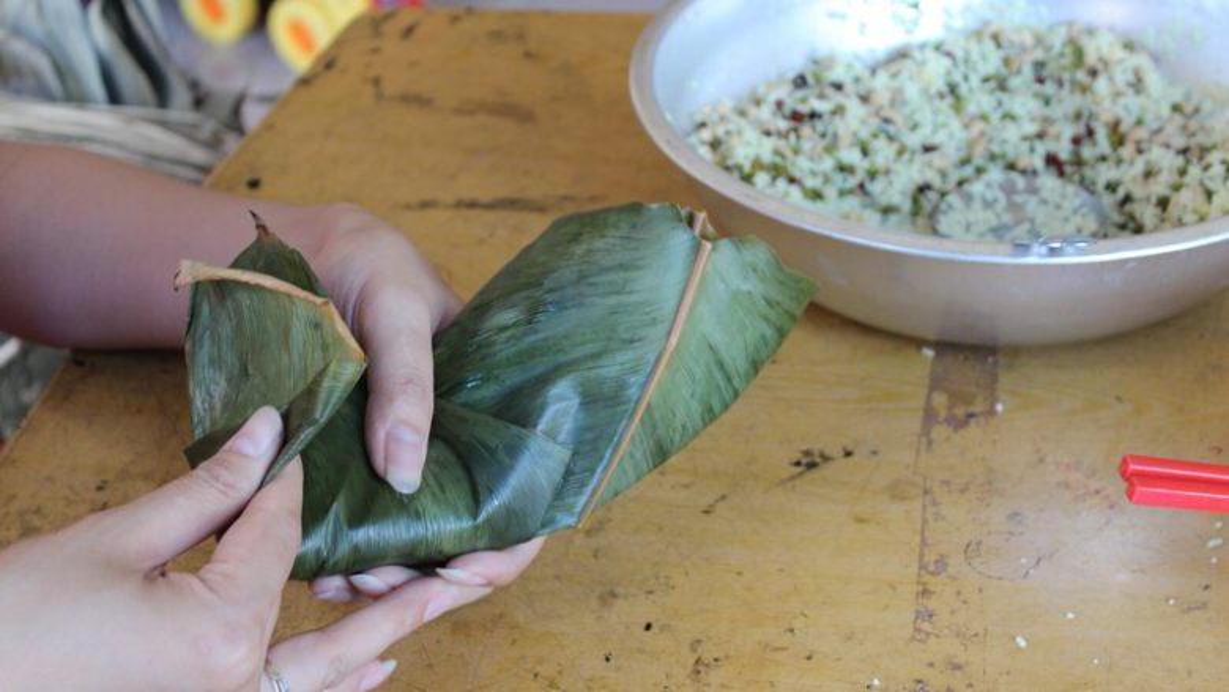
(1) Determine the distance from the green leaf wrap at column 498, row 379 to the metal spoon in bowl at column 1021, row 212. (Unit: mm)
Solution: Approximately 266 millimetres.
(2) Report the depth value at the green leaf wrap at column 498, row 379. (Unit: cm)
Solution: It's roughly 69.6 centimetres from the lens.
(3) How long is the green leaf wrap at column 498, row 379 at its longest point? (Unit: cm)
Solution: Roughly 22.3 centimetres at its longest.
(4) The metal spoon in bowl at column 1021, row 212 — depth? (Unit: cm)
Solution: It's 83.1 centimetres away.
